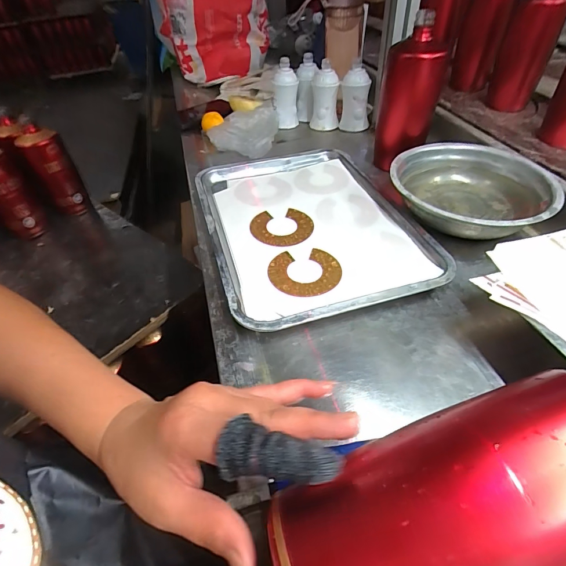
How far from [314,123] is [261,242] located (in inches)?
15.83

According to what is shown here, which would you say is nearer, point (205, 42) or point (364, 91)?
point (364, 91)

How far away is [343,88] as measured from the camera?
678 mm

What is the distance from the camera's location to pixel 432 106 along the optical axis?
55.2 centimetres

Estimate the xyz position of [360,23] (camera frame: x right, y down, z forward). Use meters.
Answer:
(0.154, -0.518, 0.698)

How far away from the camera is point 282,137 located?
701 mm

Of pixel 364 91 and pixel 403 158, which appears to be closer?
pixel 403 158

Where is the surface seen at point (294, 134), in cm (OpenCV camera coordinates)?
(2.3, -30.7, 72.6)

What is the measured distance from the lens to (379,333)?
355 millimetres

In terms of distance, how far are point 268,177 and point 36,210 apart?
56.3 centimetres

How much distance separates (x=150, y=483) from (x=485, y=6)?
947 mm

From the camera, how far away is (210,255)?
16.95 inches

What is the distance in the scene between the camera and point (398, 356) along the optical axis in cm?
33.5

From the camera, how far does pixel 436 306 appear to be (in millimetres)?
378

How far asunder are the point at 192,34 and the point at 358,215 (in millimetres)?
738

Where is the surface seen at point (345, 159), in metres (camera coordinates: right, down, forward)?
(0.105, -0.206, 0.582)

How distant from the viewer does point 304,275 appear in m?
0.407

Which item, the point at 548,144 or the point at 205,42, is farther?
the point at 205,42

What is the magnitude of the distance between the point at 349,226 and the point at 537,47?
505mm

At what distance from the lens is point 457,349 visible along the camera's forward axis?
34.2 centimetres

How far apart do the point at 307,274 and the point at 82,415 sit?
256mm

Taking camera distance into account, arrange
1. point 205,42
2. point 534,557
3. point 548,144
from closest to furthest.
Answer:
point 534,557
point 548,144
point 205,42

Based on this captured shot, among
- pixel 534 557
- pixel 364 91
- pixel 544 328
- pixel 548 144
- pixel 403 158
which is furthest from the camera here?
pixel 364 91
